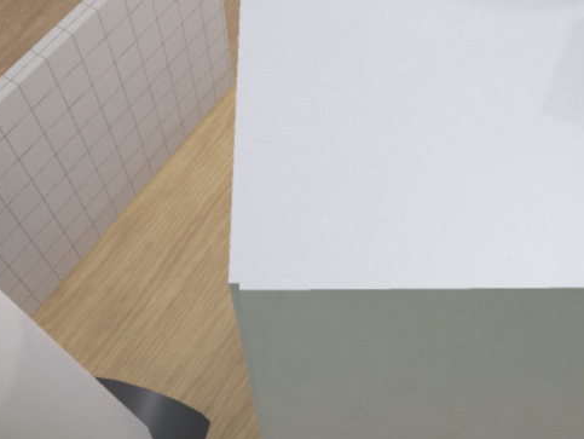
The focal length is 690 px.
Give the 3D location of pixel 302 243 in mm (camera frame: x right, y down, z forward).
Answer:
(4, 8, 225)

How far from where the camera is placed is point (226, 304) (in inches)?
26.64

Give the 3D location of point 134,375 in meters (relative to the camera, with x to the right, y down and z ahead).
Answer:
(-0.148, 0.147, 0.641)

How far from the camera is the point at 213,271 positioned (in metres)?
0.69

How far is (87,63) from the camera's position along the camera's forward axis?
2.294ft

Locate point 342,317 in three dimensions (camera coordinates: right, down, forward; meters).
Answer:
(0.018, 0.034, 0.237)

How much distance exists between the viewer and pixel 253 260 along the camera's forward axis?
0.22 meters

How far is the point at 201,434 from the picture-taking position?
0.48 metres

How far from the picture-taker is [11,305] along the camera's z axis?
274 millimetres

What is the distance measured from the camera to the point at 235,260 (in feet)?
0.73

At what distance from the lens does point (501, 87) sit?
257mm

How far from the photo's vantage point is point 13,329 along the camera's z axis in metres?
0.26
